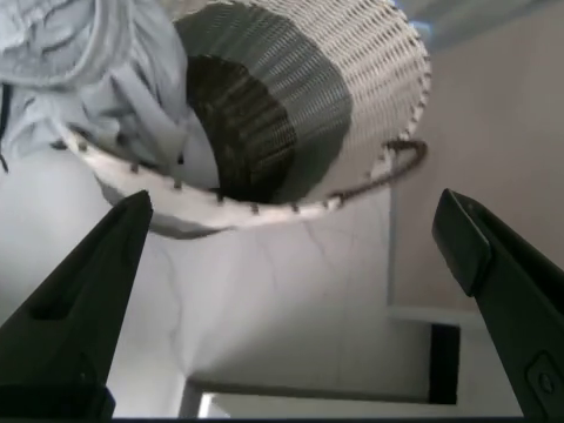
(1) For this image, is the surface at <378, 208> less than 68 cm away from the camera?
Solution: No.
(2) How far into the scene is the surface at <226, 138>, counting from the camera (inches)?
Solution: 35.0 in.
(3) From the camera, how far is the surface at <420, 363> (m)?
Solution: 1.182 m.
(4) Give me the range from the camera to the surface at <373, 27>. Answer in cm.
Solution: 62.6 cm.
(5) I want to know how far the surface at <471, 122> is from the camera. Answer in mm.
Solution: 1061 mm.
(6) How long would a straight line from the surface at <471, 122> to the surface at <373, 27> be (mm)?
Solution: 574 mm.
